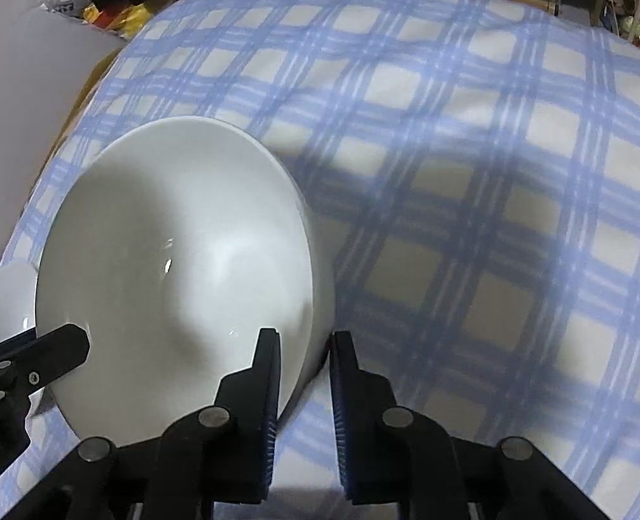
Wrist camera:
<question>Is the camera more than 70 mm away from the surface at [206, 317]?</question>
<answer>yes</answer>
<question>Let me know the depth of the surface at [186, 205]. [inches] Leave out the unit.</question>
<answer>6.9</answer>
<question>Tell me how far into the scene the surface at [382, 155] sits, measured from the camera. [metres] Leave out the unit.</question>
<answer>0.210</answer>
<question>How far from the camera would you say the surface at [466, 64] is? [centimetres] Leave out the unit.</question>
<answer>21.1</answer>
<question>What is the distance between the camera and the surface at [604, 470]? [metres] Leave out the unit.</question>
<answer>0.129</answer>
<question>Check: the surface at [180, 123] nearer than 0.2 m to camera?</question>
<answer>yes</answer>
